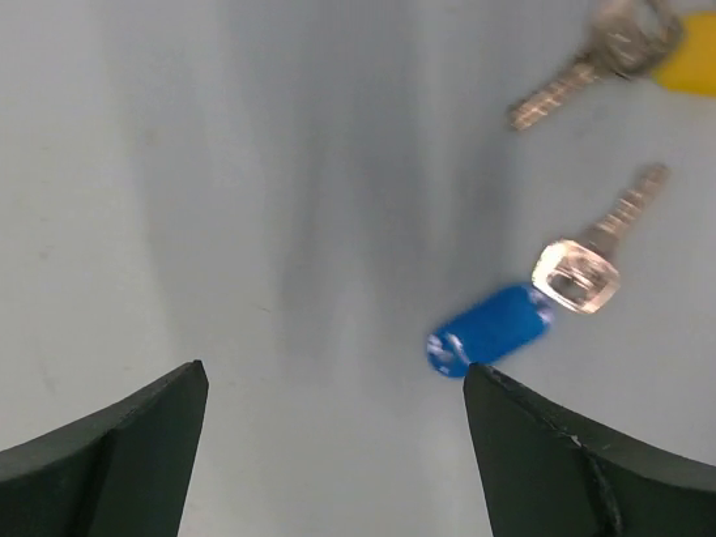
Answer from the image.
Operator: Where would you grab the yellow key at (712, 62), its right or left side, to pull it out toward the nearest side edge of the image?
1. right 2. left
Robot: 1. right
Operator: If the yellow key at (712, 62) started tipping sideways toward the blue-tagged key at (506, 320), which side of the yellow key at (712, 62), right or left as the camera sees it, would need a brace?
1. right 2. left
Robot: 2. left
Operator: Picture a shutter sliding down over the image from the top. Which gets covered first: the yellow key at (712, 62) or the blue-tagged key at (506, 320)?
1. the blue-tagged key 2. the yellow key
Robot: 2. the yellow key
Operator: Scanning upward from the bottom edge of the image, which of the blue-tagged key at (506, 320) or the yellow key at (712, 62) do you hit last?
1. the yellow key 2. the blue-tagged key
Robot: 1. the yellow key
